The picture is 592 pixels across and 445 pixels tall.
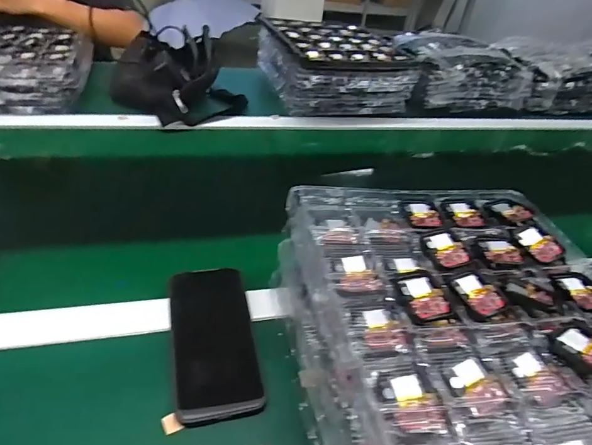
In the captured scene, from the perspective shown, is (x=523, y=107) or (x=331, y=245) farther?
(x=523, y=107)

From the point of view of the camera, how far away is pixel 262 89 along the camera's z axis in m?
0.919

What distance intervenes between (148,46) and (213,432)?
2.465ft

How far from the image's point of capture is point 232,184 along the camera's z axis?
0.916 m

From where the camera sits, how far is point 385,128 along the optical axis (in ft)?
3.089

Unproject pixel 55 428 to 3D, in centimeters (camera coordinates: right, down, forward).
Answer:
(-19.4, 16.5, 33.2)

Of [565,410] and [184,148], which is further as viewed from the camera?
[184,148]

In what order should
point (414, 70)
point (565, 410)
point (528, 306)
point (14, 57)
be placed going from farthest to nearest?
point (414, 70) > point (14, 57) > point (528, 306) > point (565, 410)

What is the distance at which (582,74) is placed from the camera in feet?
3.243

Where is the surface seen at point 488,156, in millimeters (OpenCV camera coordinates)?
(493, -169, 1056)

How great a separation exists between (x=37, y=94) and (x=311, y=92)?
0.485m

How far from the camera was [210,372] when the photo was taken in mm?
362

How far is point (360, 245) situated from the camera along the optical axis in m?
0.369

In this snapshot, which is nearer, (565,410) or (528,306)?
(565,410)

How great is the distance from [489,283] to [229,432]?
0.811 ft

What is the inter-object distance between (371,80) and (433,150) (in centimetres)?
28.9

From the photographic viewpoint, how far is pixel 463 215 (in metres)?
0.428

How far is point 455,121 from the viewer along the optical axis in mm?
982

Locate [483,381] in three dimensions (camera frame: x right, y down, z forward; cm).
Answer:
(12.8, 10.8, 28.1)

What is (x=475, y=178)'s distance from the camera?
1069 mm

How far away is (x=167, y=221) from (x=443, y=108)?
0.672 metres

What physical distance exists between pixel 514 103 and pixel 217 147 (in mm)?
703

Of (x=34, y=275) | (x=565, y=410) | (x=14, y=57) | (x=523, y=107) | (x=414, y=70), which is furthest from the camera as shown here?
(x=523, y=107)
